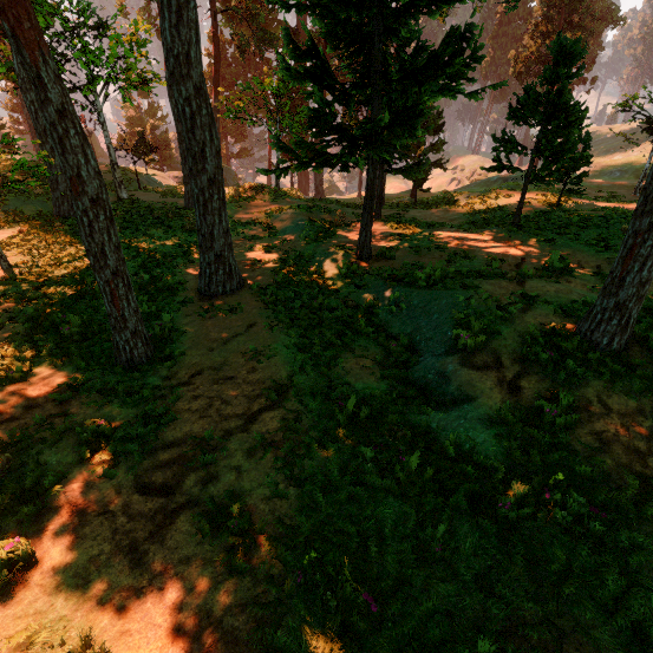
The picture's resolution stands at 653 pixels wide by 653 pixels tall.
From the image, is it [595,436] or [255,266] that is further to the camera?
[255,266]

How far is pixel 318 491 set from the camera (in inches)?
216

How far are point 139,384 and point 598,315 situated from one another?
9174mm

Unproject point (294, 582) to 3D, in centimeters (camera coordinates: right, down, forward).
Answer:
(-37, 300, 446)

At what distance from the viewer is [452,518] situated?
5.27 meters

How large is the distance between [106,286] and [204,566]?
5.68m

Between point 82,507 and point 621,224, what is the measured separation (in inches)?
686

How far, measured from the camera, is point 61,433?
269 inches

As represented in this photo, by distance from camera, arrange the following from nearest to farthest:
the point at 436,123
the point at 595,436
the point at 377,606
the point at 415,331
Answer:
the point at 377,606
the point at 595,436
the point at 415,331
the point at 436,123

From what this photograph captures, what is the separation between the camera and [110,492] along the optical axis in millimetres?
5788

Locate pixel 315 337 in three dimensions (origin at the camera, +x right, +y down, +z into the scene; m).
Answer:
(-0.26, 0.26, 9.34)

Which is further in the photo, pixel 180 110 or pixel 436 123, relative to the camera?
pixel 436 123

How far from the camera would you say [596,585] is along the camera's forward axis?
4384 mm

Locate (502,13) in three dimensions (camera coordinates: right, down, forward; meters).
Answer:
(31.53, -56.01, 66.72)

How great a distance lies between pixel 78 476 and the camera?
6062mm

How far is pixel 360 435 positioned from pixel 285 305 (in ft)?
17.2

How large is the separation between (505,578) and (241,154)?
64.6 m

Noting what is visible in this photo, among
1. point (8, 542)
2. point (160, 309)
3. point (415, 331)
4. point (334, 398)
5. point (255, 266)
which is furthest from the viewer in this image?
point (255, 266)

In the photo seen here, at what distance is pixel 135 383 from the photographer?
816cm

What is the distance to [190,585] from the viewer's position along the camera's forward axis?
460cm

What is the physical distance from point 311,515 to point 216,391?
3502 mm

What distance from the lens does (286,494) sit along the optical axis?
5.53 meters

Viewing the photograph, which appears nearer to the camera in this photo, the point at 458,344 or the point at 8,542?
the point at 8,542
